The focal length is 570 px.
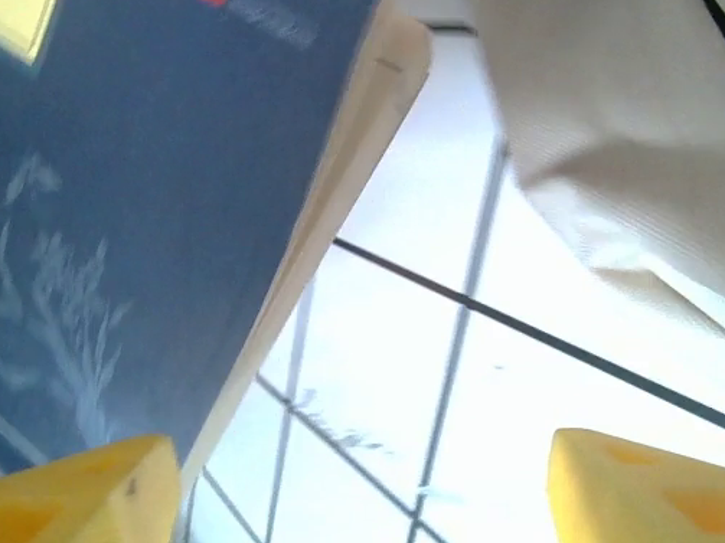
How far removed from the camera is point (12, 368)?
0.12 metres

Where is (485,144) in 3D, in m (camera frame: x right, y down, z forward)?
(0.045, -0.047, 0.209)

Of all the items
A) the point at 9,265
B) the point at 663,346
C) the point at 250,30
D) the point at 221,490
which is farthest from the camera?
the point at 221,490

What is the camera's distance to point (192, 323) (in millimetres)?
109

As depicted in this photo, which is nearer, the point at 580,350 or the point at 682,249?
the point at 682,249

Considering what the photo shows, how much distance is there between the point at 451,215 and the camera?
0.22 meters

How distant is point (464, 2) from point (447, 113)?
0.136 ft

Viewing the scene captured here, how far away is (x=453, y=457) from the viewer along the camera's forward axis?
8.96 inches

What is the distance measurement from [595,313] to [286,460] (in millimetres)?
205

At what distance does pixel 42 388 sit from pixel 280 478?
226 mm

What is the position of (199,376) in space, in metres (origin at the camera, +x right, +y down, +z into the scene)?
(-0.031, 0.020, 0.109)

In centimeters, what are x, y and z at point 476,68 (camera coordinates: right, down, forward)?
(4.2, -7.6, 21.0)

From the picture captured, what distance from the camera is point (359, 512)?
0.899 ft

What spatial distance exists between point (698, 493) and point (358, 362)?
20.3cm

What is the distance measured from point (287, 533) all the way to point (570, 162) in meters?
0.26

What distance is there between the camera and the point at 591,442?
0.08 metres

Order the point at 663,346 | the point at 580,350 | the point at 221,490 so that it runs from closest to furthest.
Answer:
the point at 663,346 → the point at 580,350 → the point at 221,490

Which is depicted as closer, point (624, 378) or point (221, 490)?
point (624, 378)

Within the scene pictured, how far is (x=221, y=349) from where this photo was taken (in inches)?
4.23

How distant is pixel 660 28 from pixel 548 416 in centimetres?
12.3

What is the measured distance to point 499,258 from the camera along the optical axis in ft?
0.68

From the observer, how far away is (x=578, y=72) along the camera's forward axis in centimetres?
15.9

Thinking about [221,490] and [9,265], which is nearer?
[9,265]
